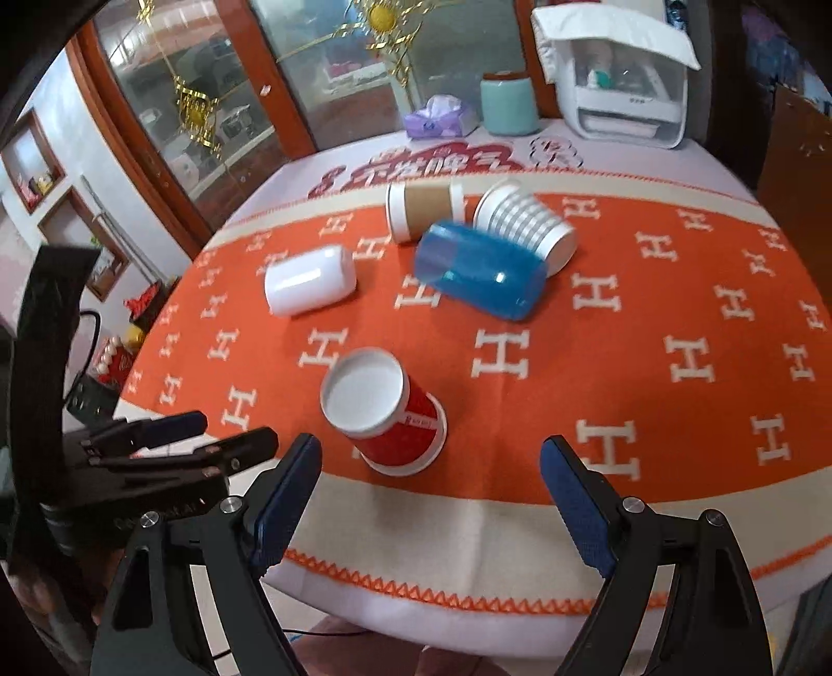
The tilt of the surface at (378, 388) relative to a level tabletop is 5 deg.
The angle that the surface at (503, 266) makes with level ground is 20 deg.
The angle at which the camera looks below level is 51 deg.
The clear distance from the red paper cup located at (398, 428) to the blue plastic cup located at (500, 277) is 89 millimeters.
